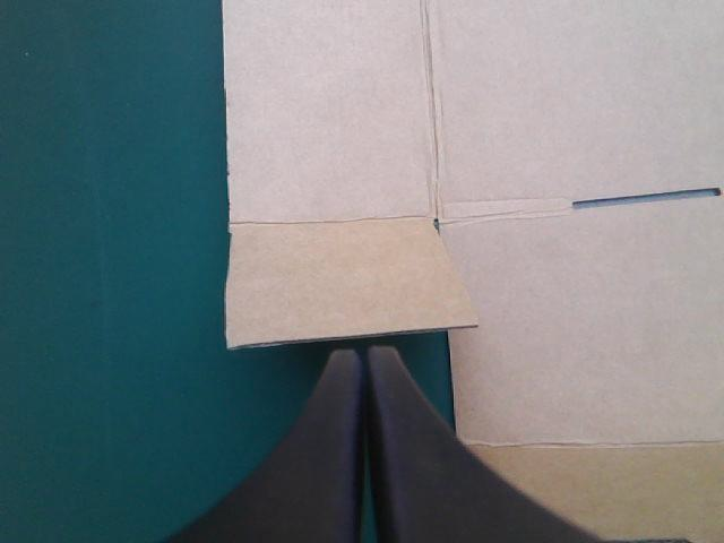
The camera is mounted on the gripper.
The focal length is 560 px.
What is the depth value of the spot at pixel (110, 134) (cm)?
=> 31.2 cm
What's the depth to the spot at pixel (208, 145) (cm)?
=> 29.8 cm
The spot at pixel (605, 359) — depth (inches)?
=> 9.5 in
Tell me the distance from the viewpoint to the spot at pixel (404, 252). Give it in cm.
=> 24.2 cm
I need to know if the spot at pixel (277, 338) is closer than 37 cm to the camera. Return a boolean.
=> true
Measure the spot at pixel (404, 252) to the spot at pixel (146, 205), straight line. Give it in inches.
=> 5.8 in
